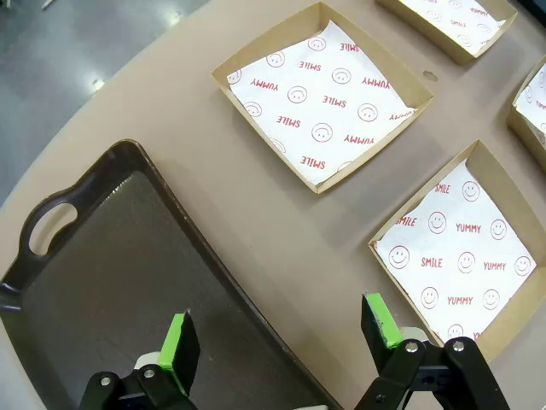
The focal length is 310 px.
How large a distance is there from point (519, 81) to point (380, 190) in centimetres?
21.8

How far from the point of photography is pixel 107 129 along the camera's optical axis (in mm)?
288

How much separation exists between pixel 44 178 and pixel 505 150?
49.3 cm

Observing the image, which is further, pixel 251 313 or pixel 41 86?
pixel 41 86

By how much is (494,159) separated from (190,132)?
266 millimetres

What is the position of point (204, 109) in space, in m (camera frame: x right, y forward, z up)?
(-0.064, 0.274, 0.093)

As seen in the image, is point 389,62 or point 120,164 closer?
point 389,62

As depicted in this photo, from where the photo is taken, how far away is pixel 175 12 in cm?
130.3

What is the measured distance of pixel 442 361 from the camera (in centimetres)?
8.3

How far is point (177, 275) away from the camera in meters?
0.250

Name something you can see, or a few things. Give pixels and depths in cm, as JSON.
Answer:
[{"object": "dark brown plastic tray", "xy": [103, 283], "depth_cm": 26.0}]

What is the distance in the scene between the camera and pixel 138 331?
24.7cm

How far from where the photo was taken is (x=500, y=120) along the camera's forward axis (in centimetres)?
23.4

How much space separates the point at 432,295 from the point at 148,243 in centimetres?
24.7

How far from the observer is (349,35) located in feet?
0.842

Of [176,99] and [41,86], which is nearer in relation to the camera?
[176,99]

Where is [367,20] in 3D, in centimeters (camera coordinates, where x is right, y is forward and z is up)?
(9.8, 26.8, 19.6)

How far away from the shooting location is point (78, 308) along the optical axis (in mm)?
259
